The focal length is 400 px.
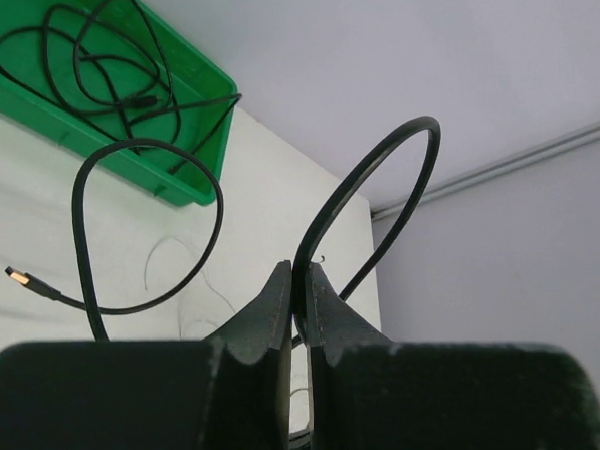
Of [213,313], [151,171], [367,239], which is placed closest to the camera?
[151,171]

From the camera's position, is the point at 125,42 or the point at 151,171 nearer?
the point at 151,171

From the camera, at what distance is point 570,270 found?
2.414 feet

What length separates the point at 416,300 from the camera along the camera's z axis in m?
0.923

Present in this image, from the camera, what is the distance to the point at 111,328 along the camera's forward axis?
43.7 centimetres

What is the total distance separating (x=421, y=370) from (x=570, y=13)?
2.423 feet

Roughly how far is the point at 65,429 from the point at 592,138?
0.981m

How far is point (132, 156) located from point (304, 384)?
1.421ft

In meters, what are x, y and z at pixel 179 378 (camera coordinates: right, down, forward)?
(-0.010, 0.013, 0.032)

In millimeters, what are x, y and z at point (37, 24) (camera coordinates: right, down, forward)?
(-322, -246, 483)

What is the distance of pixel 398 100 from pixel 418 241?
1.267 ft

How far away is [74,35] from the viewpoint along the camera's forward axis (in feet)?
1.693

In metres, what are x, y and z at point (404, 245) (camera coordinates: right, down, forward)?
(0.266, 0.052, 1.000)

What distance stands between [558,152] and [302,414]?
735mm

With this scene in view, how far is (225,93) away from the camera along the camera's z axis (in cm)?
65.0

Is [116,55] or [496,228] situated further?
[496,228]

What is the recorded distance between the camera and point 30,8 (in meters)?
0.482

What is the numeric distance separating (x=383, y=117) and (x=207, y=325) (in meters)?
0.505

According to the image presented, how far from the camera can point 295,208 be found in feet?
2.557

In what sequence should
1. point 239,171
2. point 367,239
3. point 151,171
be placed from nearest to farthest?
point 151,171 → point 239,171 → point 367,239

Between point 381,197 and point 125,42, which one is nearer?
point 125,42

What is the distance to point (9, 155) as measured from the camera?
41.5cm

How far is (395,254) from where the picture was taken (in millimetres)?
1006
